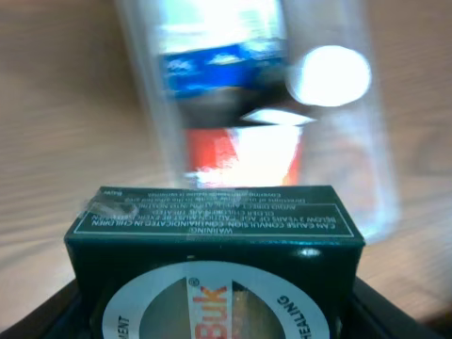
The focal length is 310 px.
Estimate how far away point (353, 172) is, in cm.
30.1
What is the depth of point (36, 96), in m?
0.243
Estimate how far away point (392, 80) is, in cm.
30.6
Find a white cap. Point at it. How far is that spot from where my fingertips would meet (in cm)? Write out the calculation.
Where the fingertips would meet: pixel (203, 278), depth: about 9.5 cm
White cap: pixel (330, 75), depth: about 17.7 cm
Ahead = object depth - fingertip depth = 17.7 - 9.5 = 8.2 cm
Right of the fingertips: about 7.3 cm
Down from the fingertips: about -8.9 cm
Distance = sqrt(ahead^2 + right^2 + down^2) = sqrt(8.2^2 + 7.3^2 + (-8.9)^2) = 14.1 cm
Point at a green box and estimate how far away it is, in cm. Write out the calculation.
Pixel: (233, 259)
Edge pixels: (72, 262), (358, 262)
Apparent span = 358 - 72 = 286 px
True span: about 5.7 cm
Distance = focal length * true span / apparent span = 310 * 5.7 / 286 = 6.2 cm
